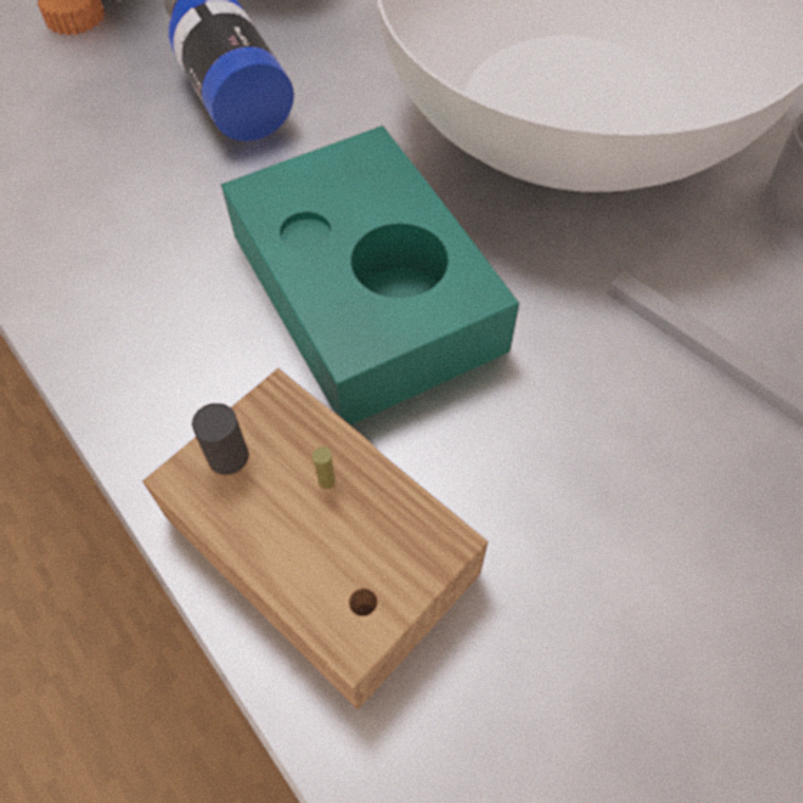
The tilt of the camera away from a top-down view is 31 deg.
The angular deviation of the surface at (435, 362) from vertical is 0 deg.
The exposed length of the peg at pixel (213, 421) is 3 centimeters.
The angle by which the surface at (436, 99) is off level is 82 deg.
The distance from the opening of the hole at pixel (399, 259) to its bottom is 3 centimeters.
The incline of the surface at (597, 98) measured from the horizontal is 0 deg.
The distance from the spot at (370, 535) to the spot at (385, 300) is 11 centimeters.
